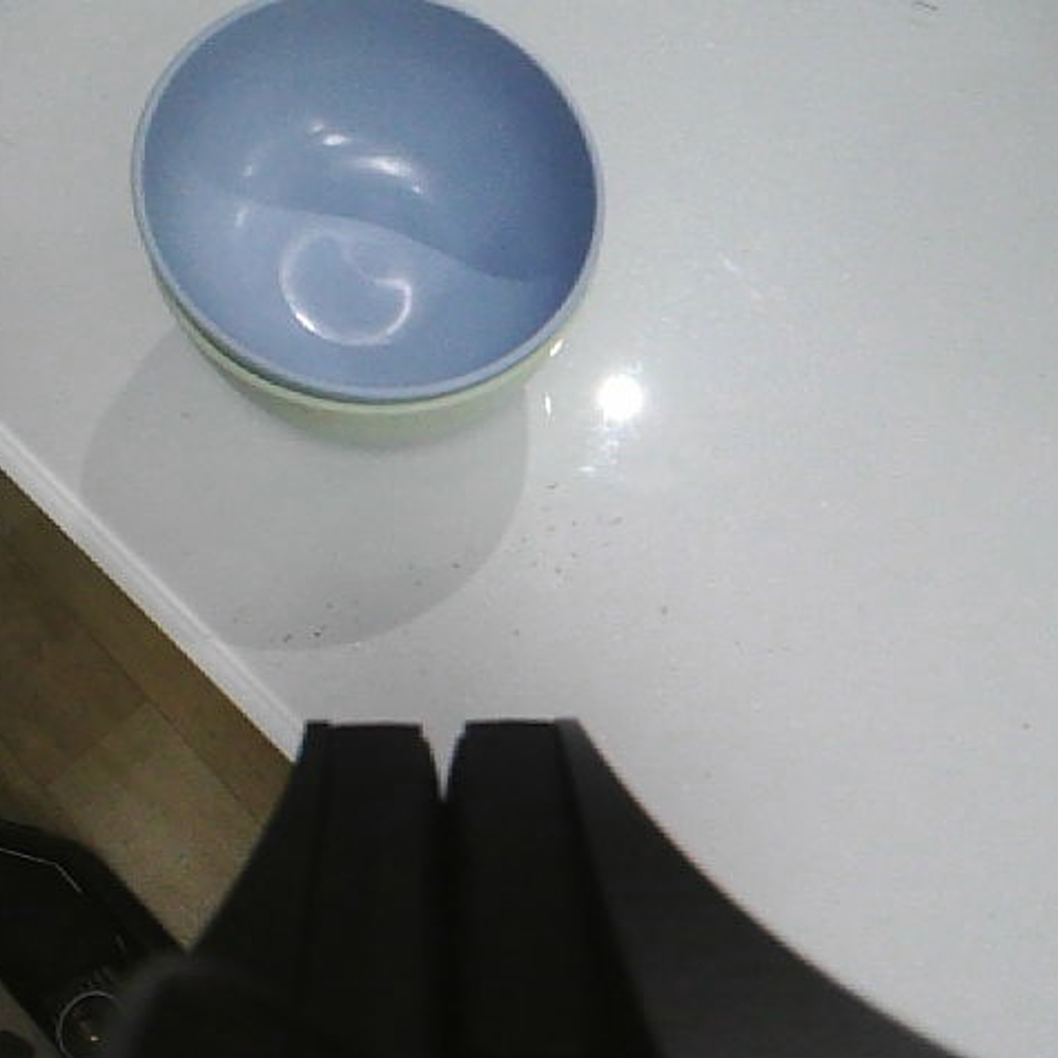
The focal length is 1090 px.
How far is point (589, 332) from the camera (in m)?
0.391
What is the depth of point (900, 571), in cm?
35.7
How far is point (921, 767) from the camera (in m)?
0.330
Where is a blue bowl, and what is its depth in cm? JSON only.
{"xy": [368, 199], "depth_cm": 37.9}
